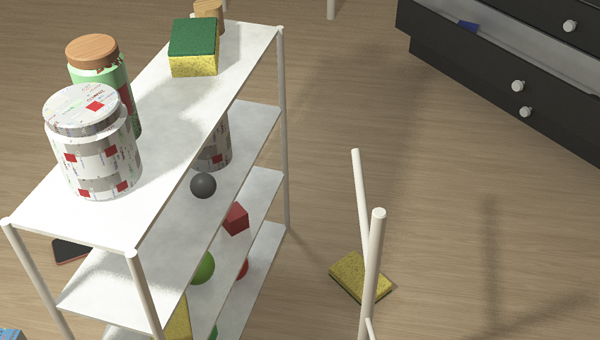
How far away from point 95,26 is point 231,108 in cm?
111.4

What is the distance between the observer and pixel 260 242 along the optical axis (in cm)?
120.4

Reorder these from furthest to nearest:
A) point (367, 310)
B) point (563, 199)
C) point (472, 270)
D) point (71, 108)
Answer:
point (563, 199)
point (472, 270)
point (367, 310)
point (71, 108)

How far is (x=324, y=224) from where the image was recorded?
4.096 feet

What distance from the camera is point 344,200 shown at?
1.303 meters

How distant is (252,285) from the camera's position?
1.125 metres

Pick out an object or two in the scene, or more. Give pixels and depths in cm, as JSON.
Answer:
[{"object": "block", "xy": [236, 219], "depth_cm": 98.9}, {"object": "ball", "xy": [203, 185], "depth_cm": 82.7}]

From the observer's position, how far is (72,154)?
57.7 centimetres

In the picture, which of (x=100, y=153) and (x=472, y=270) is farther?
(x=472, y=270)

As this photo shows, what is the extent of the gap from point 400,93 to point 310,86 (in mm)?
256

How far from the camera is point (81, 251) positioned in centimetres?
119.1

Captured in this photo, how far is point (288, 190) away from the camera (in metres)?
1.159

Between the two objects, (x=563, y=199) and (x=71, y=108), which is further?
(x=563, y=199)

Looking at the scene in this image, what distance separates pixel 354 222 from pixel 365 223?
469mm

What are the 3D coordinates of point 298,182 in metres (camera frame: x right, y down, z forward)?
(-0.004, 0.030, 1.347)

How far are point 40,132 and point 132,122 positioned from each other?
0.950 meters

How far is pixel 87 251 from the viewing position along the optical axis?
3.907 feet

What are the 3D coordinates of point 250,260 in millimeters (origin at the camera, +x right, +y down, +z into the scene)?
(-102, 187, 1170)
